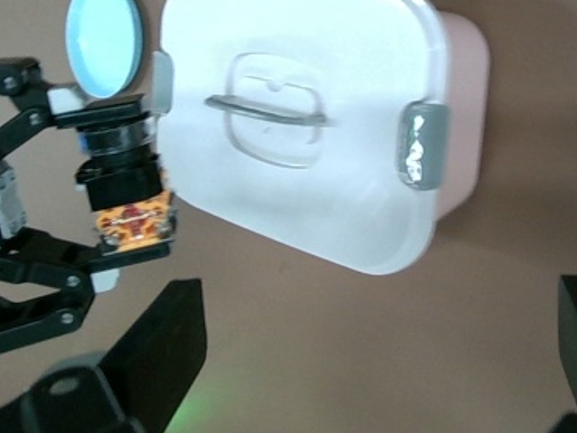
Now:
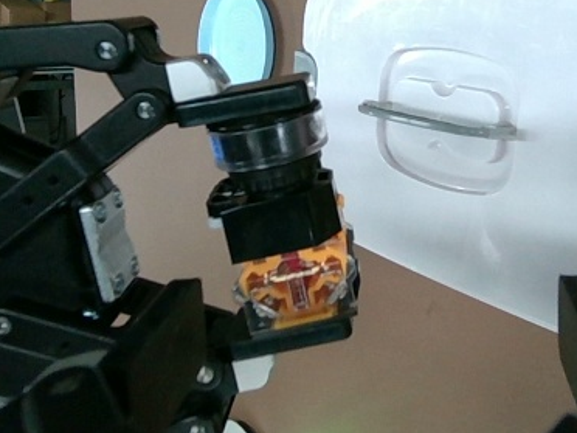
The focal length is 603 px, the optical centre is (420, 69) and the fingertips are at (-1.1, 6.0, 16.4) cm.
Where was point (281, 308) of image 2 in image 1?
[123, 238]
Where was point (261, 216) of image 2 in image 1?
[111, 182]
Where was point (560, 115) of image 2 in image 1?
[355, 107]
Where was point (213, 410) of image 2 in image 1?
[78, 304]
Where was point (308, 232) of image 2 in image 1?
[142, 192]
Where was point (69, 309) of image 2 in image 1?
out of view
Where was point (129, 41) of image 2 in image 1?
[23, 76]
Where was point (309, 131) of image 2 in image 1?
[142, 130]
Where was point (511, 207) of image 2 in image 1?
[322, 177]
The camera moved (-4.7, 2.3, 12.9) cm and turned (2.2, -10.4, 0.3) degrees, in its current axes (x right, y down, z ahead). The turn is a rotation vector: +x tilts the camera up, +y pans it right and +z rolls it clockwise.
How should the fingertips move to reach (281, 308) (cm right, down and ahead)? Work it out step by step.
Same point in image 1: (123, 238)
Lens distortion: small
Corrected for the turn = (123, 238) rotated by (-2.2, 10.4, -0.3) degrees = (248, 252)
Shift in y = 252 − 308 = -56 px
Pixels from centre = 252 − 69 = 183 px
Depth = (focal length × move down − pixels from centre × move ahead) ÷ shift = (603 × 2.3 − 183 × 12.9) ÷ (-56) = (1386.9 − 2360.7) ÷ (-56) = -973.8 ÷ (-56) = 17.4 cm
Right of the camera = (x − centre x) × depth ÷ focal length = (281 − 420) × 17.4 ÷ 603 = -4.0 cm
Down from the camera = (y − centre y) × depth ÷ focal length = (308 − 69) × 17.4 ÷ 603 = 6.9 cm
From the fingertips = (right, down, depth) − fingertips = (-4.0, 6.9, 17.4) − (-1.1, 6.0, 16.4) = (-2.9, 0.9, 1.0) cm
Would closing now pinch that exact spot? maybe
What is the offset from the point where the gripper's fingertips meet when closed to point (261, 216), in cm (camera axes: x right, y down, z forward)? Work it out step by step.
Same point in image 1: (111, 182)
Lens distortion: small, but the shift is too small to rely on once the turn is undone
Depth by eye ≈ 18.0 cm
Right of the camera = (x − centre x) × depth ÷ focal length = (261 − 420) × 18.0 ÷ 603 = -4.7 cm
Down from the camera = (y − centre y) × depth ÷ focal length = (216 − 69) × 18.0 ÷ 603 = 4.4 cm
From the fingertips = (right, down, depth) − fingertips = (-4.7, 4.4, 18.0) − (-1.1, 6.0, 16.4) = (-3.6, -1.6, 1.6) cm
Would closing now pinch that exact spot? no
